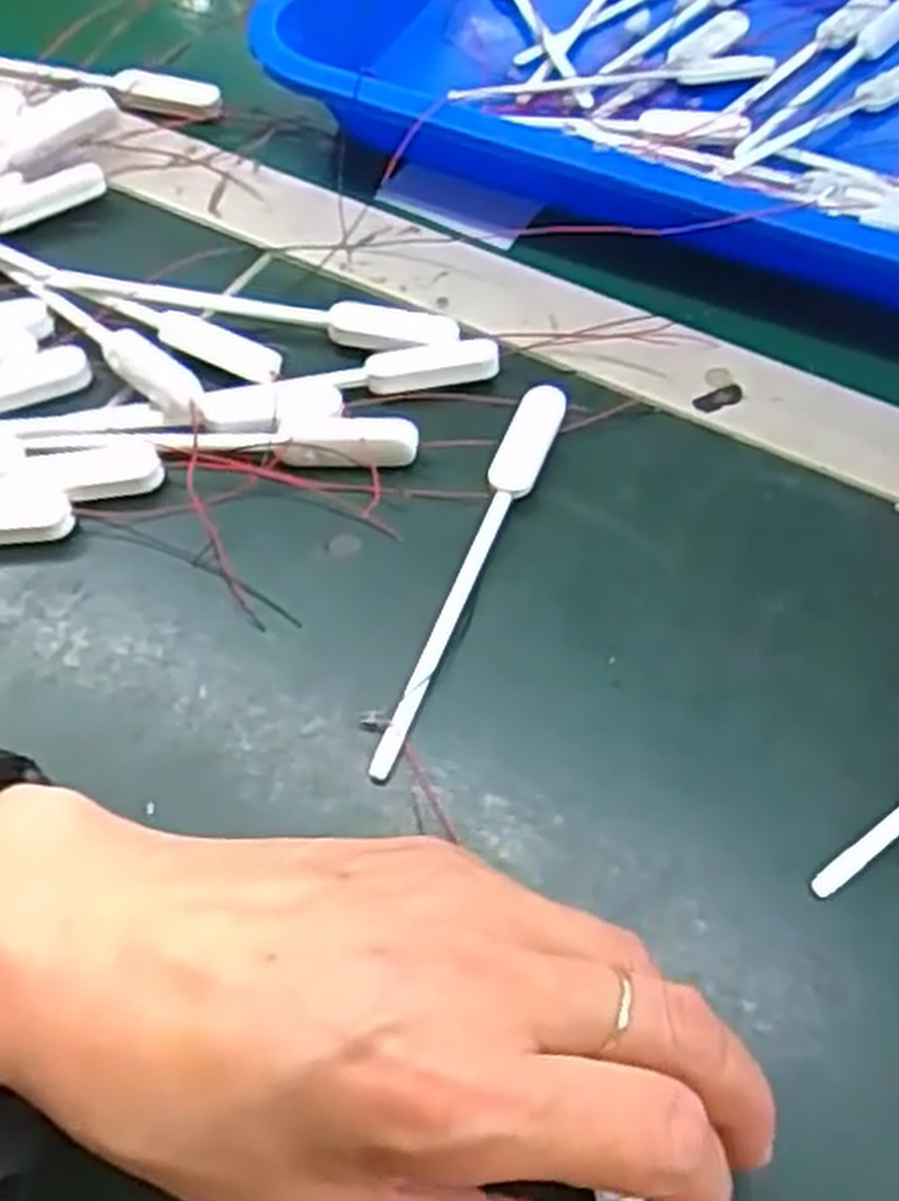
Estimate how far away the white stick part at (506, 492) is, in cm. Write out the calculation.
Edges: (553, 386), (374, 782)
Physical size: about 13.3 cm
Size in the image = sqrt((553 - 374)^2 + (782 - 386)^2) = 435 px
Focal length: about 1110 px
Distance = focal length * physical size / size in the image = 1110 * 13.3 / 435 = 33.9 cm
